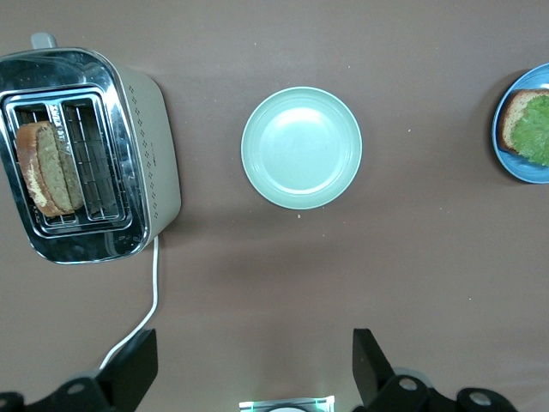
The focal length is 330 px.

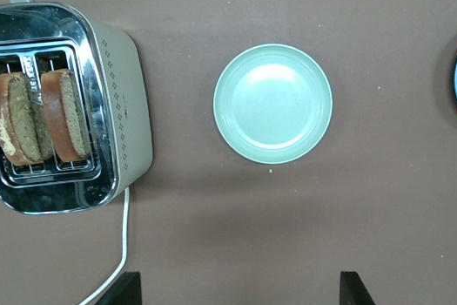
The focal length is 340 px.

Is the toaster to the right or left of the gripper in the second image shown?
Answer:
left
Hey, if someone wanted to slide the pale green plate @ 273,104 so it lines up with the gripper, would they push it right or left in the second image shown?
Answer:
left
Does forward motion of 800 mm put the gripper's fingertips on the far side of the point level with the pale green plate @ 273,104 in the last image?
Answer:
yes
